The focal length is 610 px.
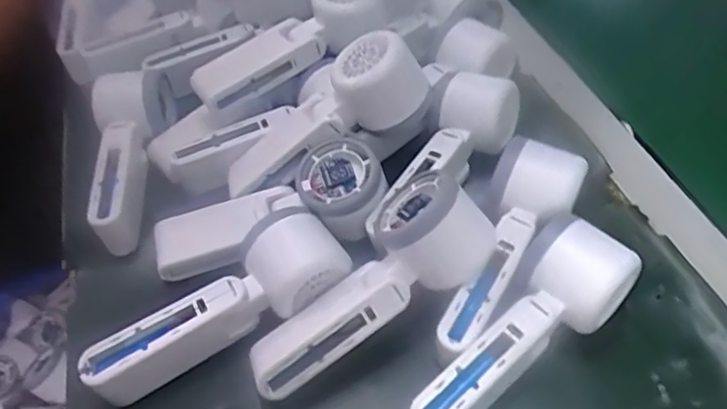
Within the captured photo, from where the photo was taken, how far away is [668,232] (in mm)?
418

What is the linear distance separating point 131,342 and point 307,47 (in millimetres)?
244

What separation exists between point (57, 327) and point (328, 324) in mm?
548

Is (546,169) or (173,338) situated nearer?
(173,338)

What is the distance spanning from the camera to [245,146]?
0.46 m

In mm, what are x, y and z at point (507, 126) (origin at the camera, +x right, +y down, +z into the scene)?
(109, -59, 461)

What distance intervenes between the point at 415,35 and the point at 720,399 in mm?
348

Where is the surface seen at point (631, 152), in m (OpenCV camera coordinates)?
(0.212, -0.042, 0.484)

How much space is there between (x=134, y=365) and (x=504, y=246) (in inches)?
9.11

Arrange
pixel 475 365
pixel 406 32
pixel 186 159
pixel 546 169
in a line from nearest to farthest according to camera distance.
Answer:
1. pixel 475 365
2. pixel 546 169
3. pixel 186 159
4. pixel 406 32

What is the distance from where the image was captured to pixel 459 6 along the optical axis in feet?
1.71

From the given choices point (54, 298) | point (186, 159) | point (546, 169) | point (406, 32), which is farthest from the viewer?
point (54, 298)

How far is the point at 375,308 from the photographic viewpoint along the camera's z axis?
1.159ft

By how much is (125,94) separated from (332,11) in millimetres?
180

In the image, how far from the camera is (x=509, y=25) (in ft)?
1.70

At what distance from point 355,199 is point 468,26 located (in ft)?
0.62

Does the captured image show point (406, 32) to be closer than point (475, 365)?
No

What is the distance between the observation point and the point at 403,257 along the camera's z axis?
359 millimetres

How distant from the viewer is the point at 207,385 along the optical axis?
0.38 meters

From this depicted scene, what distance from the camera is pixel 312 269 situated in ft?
1.22

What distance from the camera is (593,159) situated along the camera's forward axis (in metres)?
0.47

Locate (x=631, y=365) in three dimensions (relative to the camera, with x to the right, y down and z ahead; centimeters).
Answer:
(16.2, 9.7, 36.9)

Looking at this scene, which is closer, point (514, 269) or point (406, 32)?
point (514, 269)
